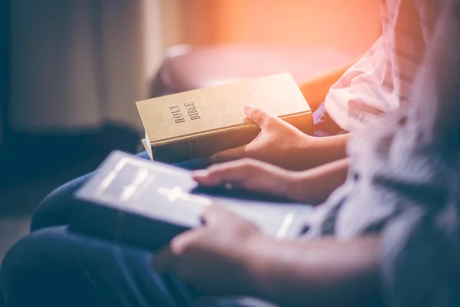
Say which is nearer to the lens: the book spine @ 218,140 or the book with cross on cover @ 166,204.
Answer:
The book with cross on cover.
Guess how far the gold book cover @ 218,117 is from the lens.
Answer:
Around 91.5 centimeters.
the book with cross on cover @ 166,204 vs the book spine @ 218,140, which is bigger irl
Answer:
The book with cross on cover.
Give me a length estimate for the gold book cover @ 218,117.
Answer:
Around 18.5 centimeters.
